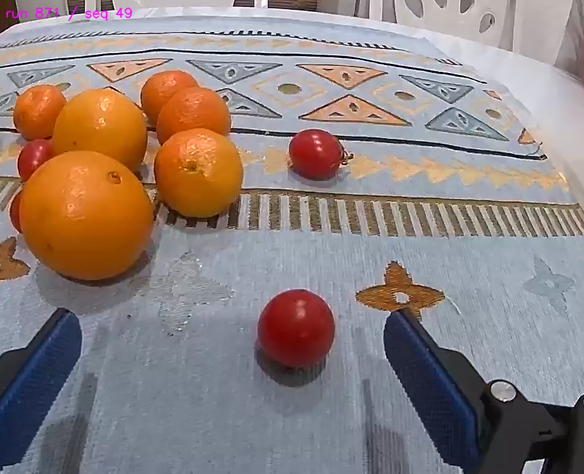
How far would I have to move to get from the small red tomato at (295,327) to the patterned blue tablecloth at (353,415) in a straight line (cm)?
Just about 4.3 cm.

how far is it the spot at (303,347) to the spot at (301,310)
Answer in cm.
roughly 1.3 cm

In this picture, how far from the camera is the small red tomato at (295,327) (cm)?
About 12.8 cm from the camera.

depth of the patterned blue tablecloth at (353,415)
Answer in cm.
About 13.0 cm.

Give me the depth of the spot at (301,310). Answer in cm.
Depth: 13.1 cm.

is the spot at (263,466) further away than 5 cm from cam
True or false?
True

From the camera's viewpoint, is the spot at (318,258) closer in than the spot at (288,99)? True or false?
True

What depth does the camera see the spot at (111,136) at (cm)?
Roughly 16.6 cm.

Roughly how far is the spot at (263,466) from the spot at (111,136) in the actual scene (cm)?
I'd say 16.2 cm.

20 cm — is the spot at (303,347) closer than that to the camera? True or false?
True

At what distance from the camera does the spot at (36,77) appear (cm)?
Depth: 27.4 cm.

